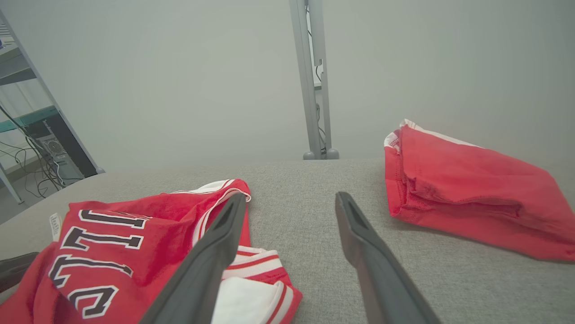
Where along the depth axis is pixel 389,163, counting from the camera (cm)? It's roughly 25.9 cm from the lens.
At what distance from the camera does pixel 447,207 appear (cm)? Approximately 20.2 cm.
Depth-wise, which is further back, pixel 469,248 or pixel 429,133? Pixel 429,133 is deeper.
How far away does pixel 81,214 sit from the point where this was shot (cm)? Its depth is about 20.1 cm.
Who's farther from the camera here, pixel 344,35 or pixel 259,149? Pixel 259,149 is farther.
